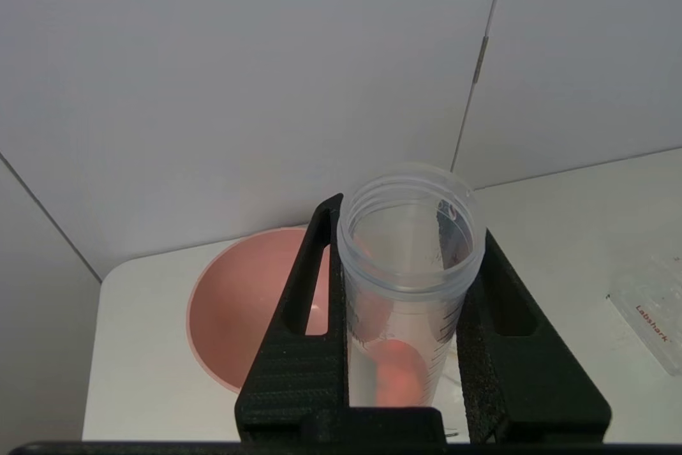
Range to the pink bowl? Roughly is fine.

0.36 meters

